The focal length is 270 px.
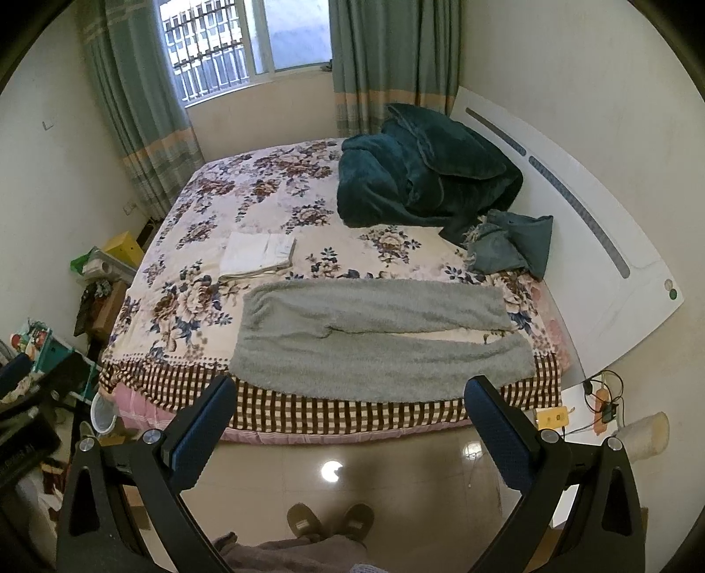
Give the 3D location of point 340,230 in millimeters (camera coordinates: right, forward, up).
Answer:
(-38, 1007, 256)

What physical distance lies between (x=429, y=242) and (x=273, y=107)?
4.661 feet

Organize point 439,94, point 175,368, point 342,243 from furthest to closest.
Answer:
point 439,94, point 342,243, point 175,368

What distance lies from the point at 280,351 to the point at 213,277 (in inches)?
15.41

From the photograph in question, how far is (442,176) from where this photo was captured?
3.032ft

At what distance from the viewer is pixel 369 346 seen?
0.718 meters

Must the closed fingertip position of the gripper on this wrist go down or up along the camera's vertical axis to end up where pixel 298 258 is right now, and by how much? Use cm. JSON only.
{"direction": "up", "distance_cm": 17.5}

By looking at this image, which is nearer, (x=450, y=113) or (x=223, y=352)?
(x=223, y=352)

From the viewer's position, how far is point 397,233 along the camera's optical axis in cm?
100.8

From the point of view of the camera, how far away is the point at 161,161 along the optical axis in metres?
1.449

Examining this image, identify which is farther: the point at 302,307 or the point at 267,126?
the point at 267,126

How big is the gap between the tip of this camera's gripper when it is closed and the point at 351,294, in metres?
0.668

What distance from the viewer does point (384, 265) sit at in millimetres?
908

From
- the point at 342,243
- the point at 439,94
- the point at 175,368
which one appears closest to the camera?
the point at 175,368

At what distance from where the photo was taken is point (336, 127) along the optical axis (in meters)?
1.622

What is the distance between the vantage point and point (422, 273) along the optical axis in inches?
35.13

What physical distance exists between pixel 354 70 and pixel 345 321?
5.014ft

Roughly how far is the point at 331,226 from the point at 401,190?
308 millimetres

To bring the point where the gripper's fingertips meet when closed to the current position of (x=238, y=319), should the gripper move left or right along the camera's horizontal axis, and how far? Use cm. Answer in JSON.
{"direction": "left", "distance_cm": 33.1}

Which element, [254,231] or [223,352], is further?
[254,231]

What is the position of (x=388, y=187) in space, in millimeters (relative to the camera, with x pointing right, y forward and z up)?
(145, 965, 420)

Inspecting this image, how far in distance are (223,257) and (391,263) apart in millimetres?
602

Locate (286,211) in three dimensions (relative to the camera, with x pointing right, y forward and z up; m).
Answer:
(-0.267, 1.080, 0.363)

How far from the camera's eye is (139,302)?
819 millimetres

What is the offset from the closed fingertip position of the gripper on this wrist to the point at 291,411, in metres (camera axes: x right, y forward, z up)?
(-0.144, 0.481, -0.238)

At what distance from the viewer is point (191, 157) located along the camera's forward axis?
5.055ft

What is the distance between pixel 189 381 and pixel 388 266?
28.30 inches
